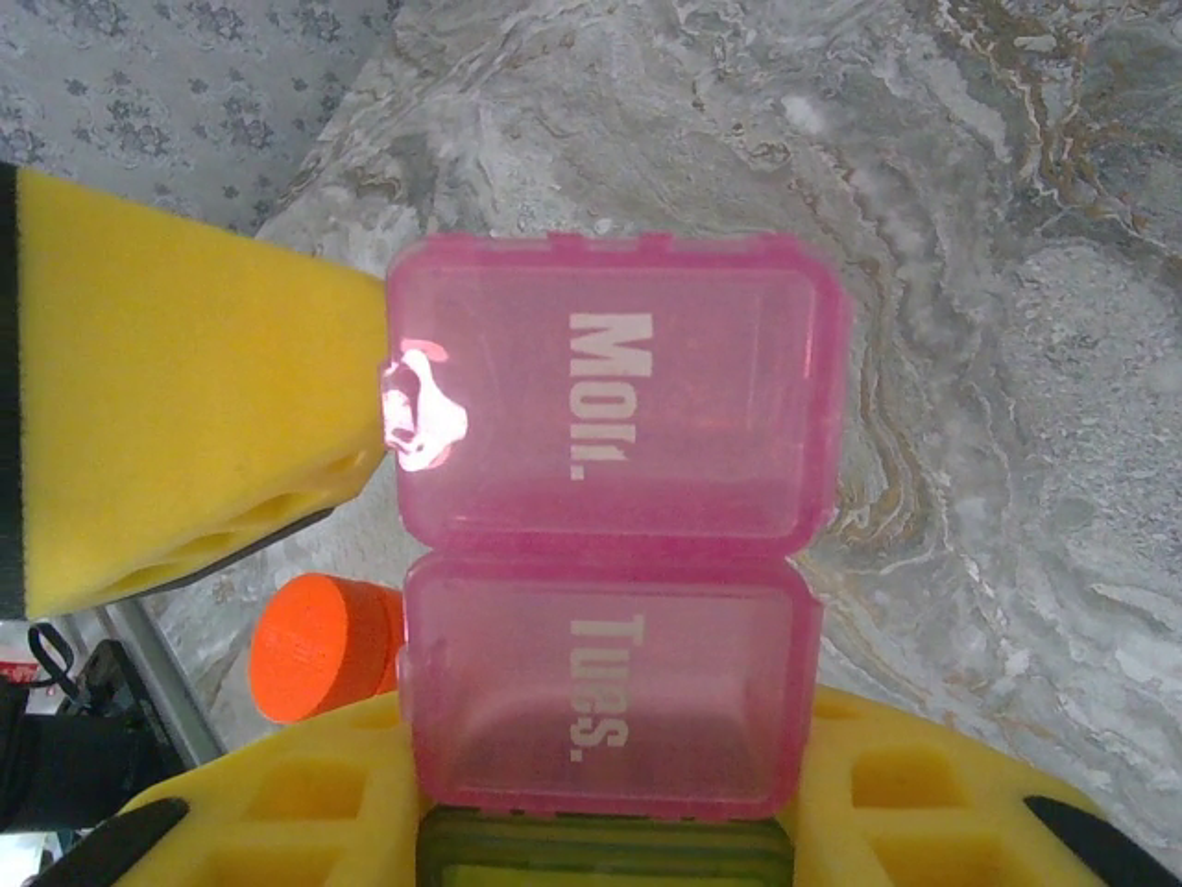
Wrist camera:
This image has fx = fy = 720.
Prompt: Sweeping your eyes across from the left edge, would the orange cap at (325, 645) be seen after or before the midpoint?
Response: before

Prompt: One person says the orange cap at (325, 645) is left of the pink lid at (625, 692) in the camera view; another says right. Which word did the correct person use: right or left?
Response: left

